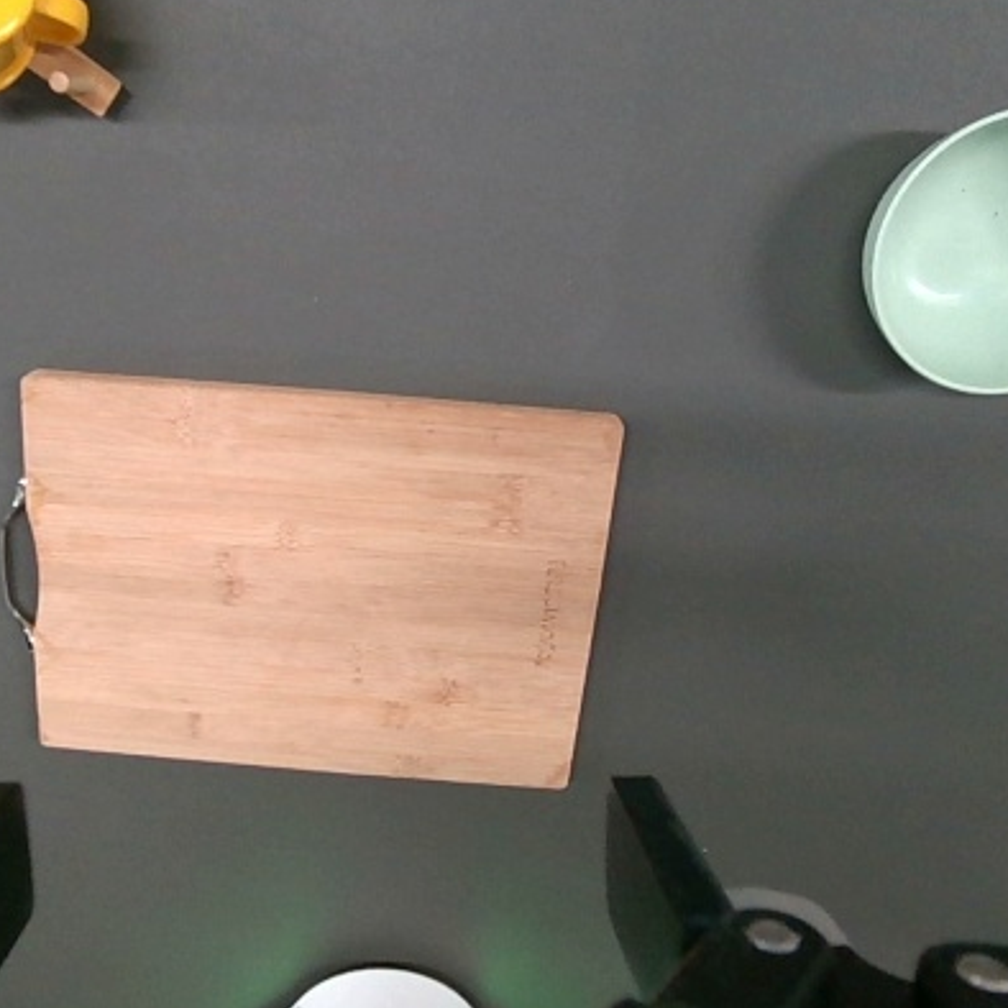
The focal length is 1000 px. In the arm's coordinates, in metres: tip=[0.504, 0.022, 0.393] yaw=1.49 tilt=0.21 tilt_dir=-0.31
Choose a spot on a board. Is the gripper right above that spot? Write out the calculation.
Board: at (321, 576)
Spot straight below the gripper: (398, 370)
Gap right in the image ≈ -0.046 m
Gap up in the image ≈ -0.118 m
Image right, in the arm's axes = (cos(yaw), sin(yaw)) = (cos(1.49), sin(1.49)) = (0.081, 0.997)
Image up, in the arm's axes = (-sin(yaw), cos(yaw)) = (-0.997, 0.081)
Move = gap right × image right + gap up × image up = -0.046 × (0.081, 0.997) + (-0.118) × (-0.997, 0.081) = (0.114, -0.055) m
Target = tip + move = (0.504, 0.022) + (0.114, -0.055) = (0.618, -0.033) m
Length of the move = √(0.114² + (-0.055)²) = 0.127 m
Lined up (within 0.02 m)? 0.127 ≥ 0.02, so no
